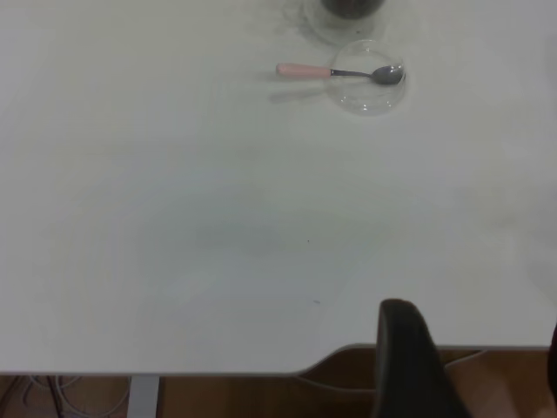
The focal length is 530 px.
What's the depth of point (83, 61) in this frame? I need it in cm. around 57.2 cm
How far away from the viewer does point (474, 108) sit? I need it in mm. around 569 mm
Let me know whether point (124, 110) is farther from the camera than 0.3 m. yep
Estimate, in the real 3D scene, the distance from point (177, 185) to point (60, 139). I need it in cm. around 12.7 cm
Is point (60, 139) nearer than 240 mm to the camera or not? nope
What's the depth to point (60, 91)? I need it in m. around 0.555 m
